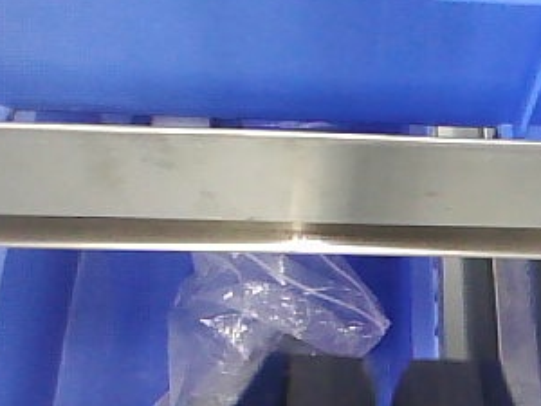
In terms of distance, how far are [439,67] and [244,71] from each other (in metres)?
0.06

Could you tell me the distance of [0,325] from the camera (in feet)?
2.45

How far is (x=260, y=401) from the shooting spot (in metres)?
0.11

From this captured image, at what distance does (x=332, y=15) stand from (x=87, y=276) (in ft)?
2.13

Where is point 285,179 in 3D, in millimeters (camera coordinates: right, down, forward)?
(6, -9, 330)

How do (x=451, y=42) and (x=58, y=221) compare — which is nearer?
(x=451, y=42)

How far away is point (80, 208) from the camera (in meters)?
0.37

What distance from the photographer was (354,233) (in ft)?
1.22

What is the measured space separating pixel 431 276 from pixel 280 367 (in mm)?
618

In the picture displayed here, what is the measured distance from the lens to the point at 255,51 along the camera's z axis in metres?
0.29

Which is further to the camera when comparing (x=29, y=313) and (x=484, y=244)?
(x=29, y=313)

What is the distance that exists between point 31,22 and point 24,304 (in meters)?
0.54

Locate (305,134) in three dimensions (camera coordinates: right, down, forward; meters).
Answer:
(0.012, -0.023, 0.303)

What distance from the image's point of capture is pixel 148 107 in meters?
0.32

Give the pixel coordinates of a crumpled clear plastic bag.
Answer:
(253, 338)

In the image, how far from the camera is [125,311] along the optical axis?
85.5 centimetres

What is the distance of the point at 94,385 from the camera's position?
0.82 metres

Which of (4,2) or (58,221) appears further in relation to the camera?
(58,221)
